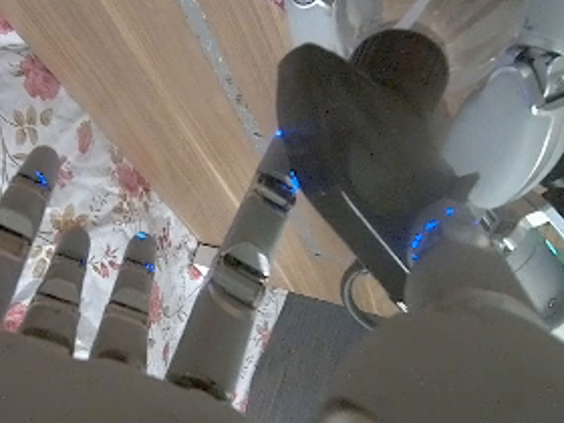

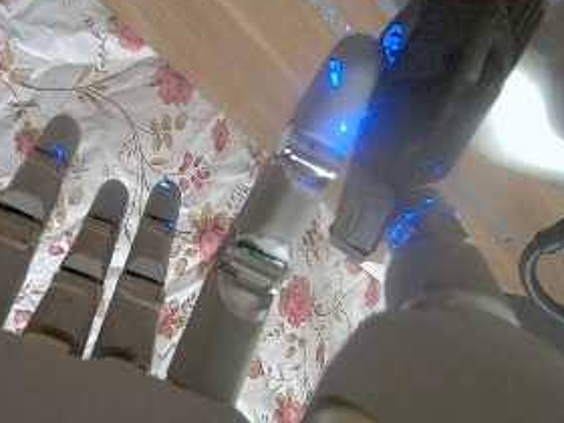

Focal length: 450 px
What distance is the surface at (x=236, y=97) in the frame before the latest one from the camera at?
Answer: 49.0 centimeters
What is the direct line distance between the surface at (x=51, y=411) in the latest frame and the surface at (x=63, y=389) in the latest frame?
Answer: 0.5 centimeters
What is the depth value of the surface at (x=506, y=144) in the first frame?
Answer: 23.7 centimeters
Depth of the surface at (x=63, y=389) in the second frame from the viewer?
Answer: 6.2 centimeters
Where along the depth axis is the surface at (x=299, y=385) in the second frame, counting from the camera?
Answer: 74.1 centimeters
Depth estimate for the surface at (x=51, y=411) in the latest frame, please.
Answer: 5.7 centimeters
